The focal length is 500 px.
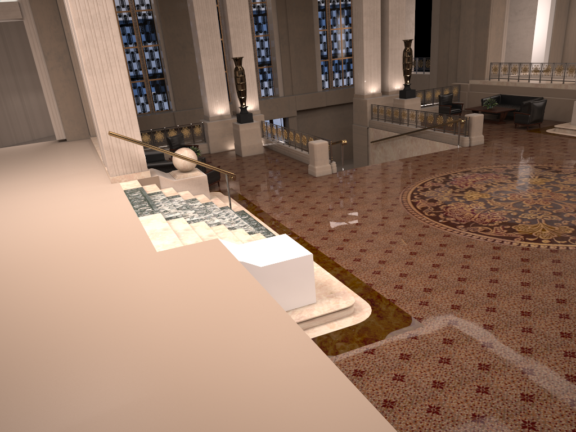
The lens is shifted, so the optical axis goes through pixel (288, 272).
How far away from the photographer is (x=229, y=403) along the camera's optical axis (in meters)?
3.34

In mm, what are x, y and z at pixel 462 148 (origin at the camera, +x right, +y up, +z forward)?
(4816, 3433, 13709)

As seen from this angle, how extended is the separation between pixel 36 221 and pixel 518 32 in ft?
78.9

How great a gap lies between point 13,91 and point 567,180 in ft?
65.5

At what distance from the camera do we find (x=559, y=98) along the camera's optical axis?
15846 millimetres

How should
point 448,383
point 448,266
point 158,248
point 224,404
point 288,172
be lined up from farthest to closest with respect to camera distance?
point 288,172 → point 448,266 → point 158,248 → point 448,383 → point 224,404

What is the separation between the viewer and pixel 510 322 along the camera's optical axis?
5682 millimetres

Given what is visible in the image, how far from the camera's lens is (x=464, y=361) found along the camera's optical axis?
5.11m

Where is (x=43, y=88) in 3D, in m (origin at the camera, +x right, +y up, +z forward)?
(-6.84, 5.18, 13.87)

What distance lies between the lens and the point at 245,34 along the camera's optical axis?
15.5 meters

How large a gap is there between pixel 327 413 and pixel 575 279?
487cm

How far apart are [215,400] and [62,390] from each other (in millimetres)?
1186

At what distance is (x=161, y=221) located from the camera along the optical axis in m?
7.03

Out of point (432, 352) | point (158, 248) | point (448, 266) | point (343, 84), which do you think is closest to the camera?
point (432, 352)

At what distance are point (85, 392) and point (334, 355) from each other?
8.81 ft

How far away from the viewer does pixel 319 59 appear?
23.7 metres

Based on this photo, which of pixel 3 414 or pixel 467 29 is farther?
pixel 467 29

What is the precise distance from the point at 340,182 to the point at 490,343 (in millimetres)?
6993

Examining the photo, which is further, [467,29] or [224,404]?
[467,29]

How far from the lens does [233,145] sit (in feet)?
53.5

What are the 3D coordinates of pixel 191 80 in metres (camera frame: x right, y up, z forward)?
(-4.21, 8.41, 21.64)

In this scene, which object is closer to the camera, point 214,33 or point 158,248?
point 158,248

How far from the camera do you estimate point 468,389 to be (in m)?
4.71
